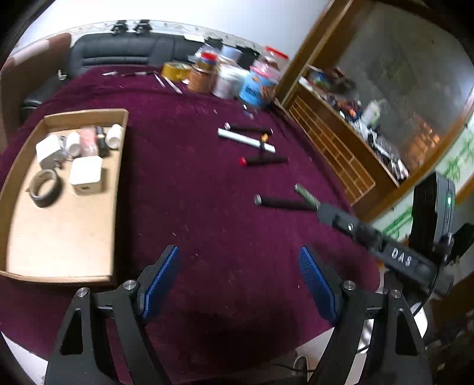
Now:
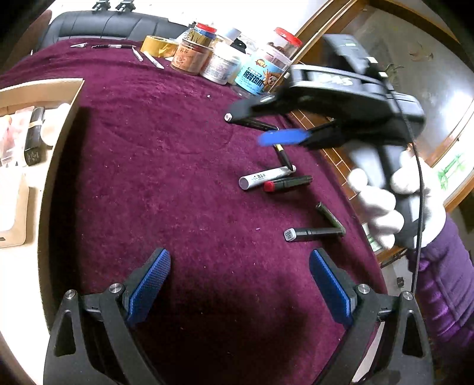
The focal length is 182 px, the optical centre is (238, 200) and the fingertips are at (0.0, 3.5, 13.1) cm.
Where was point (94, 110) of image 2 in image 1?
[135, 129]
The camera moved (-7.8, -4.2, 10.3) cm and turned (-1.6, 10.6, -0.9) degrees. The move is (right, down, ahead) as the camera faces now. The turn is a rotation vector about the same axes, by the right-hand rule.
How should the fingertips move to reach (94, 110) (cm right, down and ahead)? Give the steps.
Same point in image 1: (135, 129)
Lens distortion: too large to triangulate
Estimated depth ≈ 14.3 cm
Right of the camera ≈ -16.7 cm
Down from the camera ≈ -10.5 cm
From the fingertips = (right, down, depth) − fingertips = (-16.7, -10.5, 14.3) − (0.0, 3.5, 13.1) = (-16.7, -14.0, 1.2) cm
If I closed now, would that point be between the fingertips? no
